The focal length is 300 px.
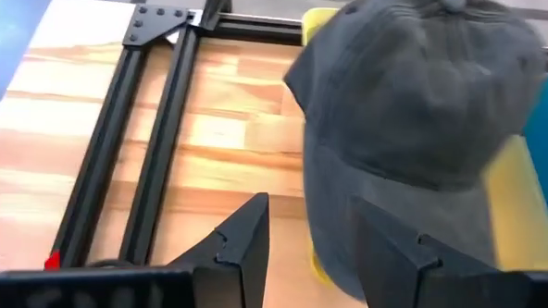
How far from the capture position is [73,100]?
31.3 centimetres

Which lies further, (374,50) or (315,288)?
(315,288)

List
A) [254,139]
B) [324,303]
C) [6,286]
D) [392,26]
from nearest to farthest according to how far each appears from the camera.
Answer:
[6,286] < [392,26] < [324,303] < [254,139]

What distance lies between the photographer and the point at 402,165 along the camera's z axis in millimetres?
174

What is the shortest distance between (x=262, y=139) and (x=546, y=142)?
0.903 feet

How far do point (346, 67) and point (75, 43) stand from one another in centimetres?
32.5

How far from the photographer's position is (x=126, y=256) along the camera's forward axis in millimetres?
246

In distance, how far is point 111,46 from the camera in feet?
1.108

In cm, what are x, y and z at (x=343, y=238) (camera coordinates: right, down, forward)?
(4.1, 4.9, 17.3)

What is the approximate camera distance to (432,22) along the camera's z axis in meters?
0.162

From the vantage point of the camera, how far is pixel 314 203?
18.6cm

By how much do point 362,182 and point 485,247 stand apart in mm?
86

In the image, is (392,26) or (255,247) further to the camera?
(392,26)

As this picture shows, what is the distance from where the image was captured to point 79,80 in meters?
0.321

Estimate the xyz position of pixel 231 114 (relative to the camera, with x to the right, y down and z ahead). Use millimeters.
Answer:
(-44, -42, 321)

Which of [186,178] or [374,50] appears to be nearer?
[374,50]

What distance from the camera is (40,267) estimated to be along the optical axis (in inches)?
9.78

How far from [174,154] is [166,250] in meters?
0.091

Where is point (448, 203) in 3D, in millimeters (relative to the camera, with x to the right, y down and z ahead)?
(107, 31, 178)

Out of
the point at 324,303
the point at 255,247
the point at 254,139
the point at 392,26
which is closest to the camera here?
the point at 255,247

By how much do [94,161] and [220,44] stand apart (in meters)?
0.185

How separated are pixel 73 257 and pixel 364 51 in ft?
0.859

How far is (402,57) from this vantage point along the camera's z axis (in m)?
0.159
